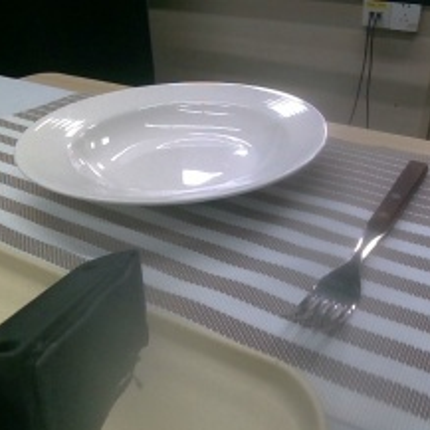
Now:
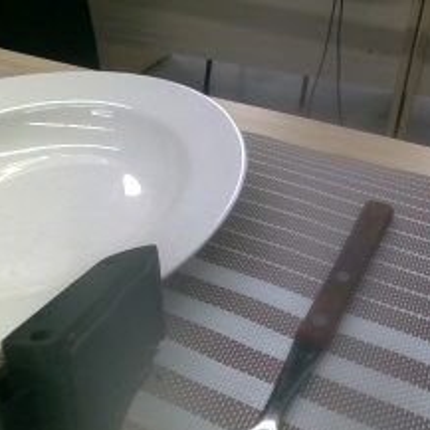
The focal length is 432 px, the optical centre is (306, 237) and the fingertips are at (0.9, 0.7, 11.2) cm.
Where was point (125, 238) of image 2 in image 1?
[242, 175]
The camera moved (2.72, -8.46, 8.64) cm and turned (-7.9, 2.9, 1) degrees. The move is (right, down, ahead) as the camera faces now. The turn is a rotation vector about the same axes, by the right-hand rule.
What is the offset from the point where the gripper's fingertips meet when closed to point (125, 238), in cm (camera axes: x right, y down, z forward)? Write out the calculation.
Match in image 1: (242, 175)
Lens distortion: small
With the camera's turn undone = (242, 175) rotated by (7.9, -2.9, -1) degrees = (216, 113)
Disparity in y = 113 - 238 = -125 px
Pixels from centre = 113 - 237 = -124 px
Depth = (focal length · move down - pixels from centre · move ahead) / disparity = (432 · (-8.46) - (-124) · 8.64) / (-125) = (-3654.72 - (-1071.36)) / (-125) = -2583.36 / (-125) = 20.7 cm
Right of the camera = (x - centre x) · depth / focal length = (125 - 306) · 20.7 / 432 = -8.7 cm
Down from the camera = (y - centre y) · depth / focal length = (238 - 237) · 20.7 / 432 = 0.0 cm
From the fingertips = (right, down, depth) - fingertips = (-8.7, 0.0, 20.7) - (0.9, 0.7, 11.2) = (-9.6, -0.7, 9.5) cm
Between the fingers? no
